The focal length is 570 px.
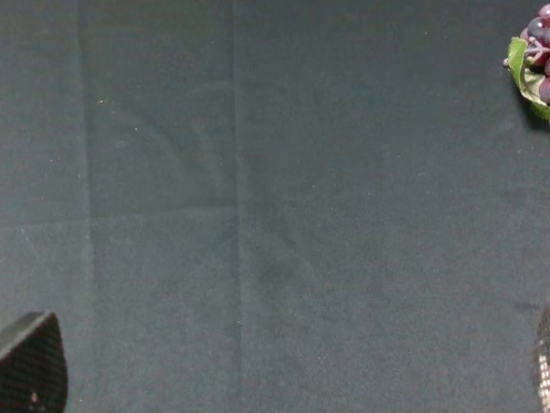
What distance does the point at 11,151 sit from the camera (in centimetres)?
42.5

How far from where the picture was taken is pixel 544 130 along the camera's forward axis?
1.389ft

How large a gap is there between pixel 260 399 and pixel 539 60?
1.033ft

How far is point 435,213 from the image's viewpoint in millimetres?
390

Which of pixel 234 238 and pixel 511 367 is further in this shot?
pixel 234 238

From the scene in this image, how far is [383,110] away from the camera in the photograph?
0.44 metres

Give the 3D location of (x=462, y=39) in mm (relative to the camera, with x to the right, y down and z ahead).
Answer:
(154, -137, 471)

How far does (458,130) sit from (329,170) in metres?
0.10

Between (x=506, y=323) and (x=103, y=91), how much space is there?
33.7cm

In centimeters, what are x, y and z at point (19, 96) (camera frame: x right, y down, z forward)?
(-20.2, -8.7, 45.1)

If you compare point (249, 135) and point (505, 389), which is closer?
point (505, 389)

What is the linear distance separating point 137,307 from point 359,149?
0.628 ft

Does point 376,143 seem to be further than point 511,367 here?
Yes

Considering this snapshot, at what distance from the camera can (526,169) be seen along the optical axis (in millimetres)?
407

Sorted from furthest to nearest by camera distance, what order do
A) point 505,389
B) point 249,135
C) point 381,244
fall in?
point 249,135, point 381,244, point 505,389

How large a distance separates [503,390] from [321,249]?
5.32 inches

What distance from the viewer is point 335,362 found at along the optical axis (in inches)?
13.46

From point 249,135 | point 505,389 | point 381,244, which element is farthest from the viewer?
point 249,135

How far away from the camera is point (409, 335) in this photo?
349 millimetres

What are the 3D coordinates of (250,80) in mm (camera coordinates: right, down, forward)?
(-19, -101, 455)

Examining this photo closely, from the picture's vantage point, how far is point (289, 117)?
43.5cm

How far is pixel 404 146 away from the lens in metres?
0.42

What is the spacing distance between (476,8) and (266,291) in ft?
1.02
